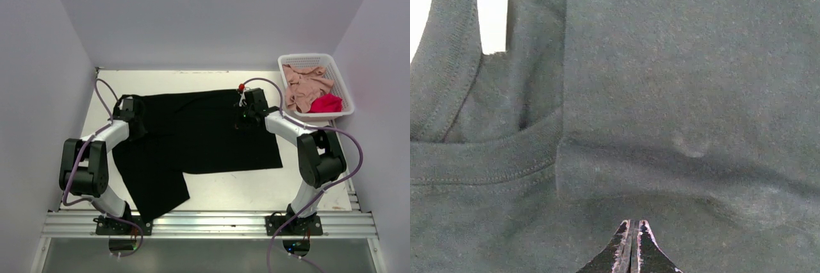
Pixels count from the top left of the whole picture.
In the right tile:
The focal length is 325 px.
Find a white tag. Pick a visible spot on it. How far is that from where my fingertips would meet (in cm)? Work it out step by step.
Where the fingertips would meet: pixel (636, 224), depth ≈ 14.8 cm
White tag: pixel (493, 14), depth ≈ 14.1 cm
Forward = object depth - fingertip depth = 14.1 - 14.8 = -0.7 cm
Right of the fingertips ≈ -6.2 cm
Down from the fingertips ≈ -9.3 cm
Distance = √(forward² + right² + down²) = √((-0.7)² + (-6.2)² + (-9.3)²) = 11.2 cm
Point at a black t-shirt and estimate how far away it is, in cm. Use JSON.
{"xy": [715, 92], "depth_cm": 15.6}
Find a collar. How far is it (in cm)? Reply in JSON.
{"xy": [458, 155], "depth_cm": 15.2}
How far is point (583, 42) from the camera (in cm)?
14.8
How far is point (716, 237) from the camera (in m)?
0.176
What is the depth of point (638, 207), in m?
0.169
